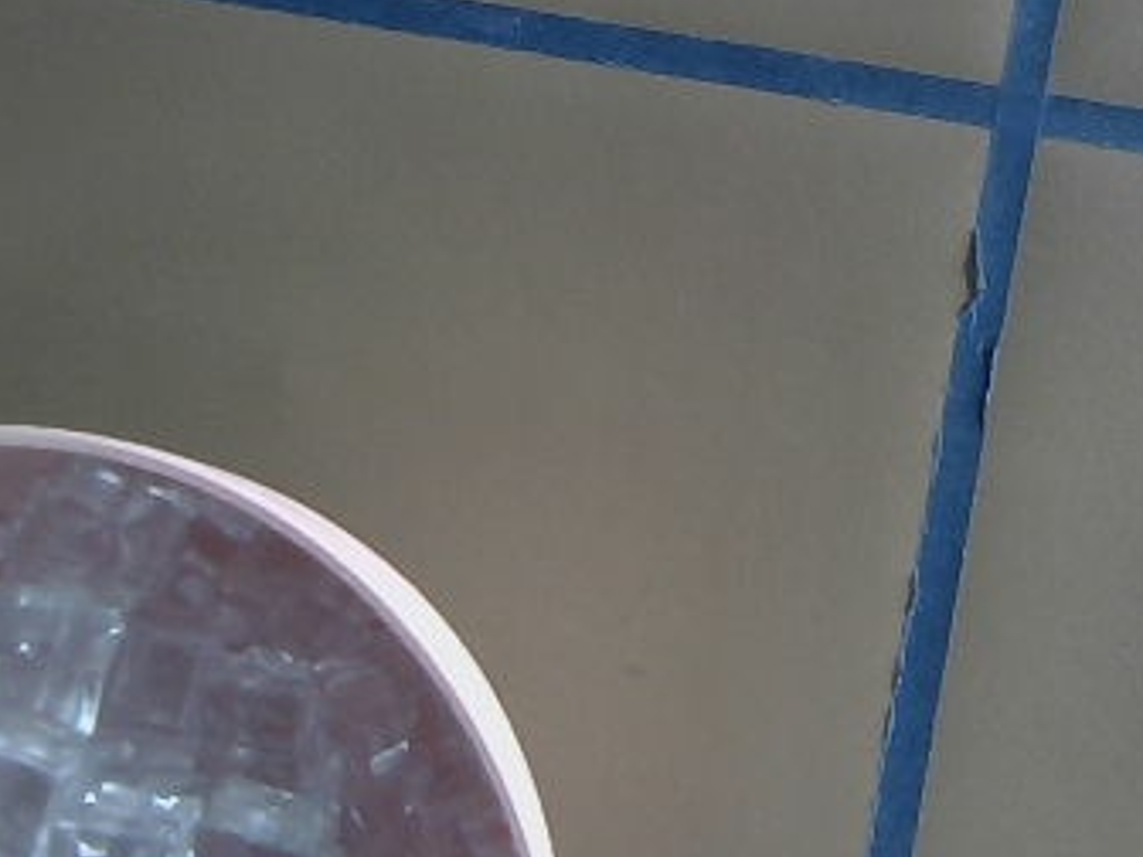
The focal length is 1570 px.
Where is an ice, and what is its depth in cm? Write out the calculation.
Location: (42, 641)
Endpoints: (25, 714), (57, 589)
Span in pixels = √((57 - 25)² + (714 - 589)²) = 129 px
Real span ≈ 2.5 cm
Distance = focal length × real span / span in pixels = 1570 × 2.5 / 129 = 30.4 cm
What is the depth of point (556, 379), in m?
0.364
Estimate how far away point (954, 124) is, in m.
0.361
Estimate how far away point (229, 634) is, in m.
0.314
